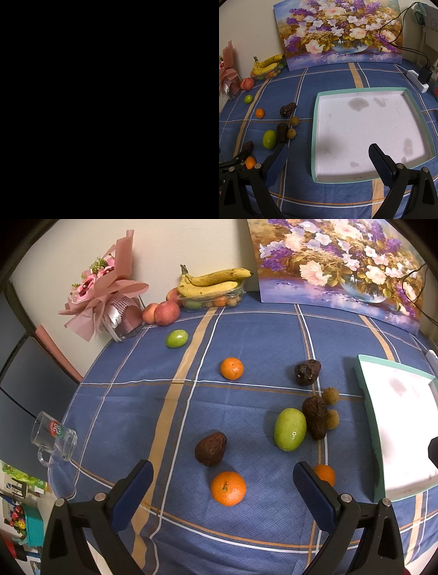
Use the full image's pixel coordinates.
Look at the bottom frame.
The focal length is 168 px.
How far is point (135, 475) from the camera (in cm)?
8.1
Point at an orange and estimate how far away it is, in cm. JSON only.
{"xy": [228, 488], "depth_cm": 15.8}
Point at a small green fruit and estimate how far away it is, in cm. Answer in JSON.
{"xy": [176, 339], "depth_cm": 31.9}
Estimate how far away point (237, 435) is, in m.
0.215
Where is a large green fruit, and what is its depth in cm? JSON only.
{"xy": [290, 429], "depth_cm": 17.1}
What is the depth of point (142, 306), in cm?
43.6
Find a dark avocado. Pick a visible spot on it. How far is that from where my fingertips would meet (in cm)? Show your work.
Where the fingertips would meet: pixel (221, 455), depth ≈ 13.1 cm
Dark avocado: pixel (210, 449), depth ≈ 18.6 cm
Forward = object depth − fingertip depth = 18.6 − 13.1 = 5.5 cm
Right of the fingertips ≈ -1.2 cm
Down from the fingertips ≈ 0.8 cm
Distance = √(forward² + right² + down²) = √(5.5² + (-1.2)² + 0.8²) = 5.7 cm
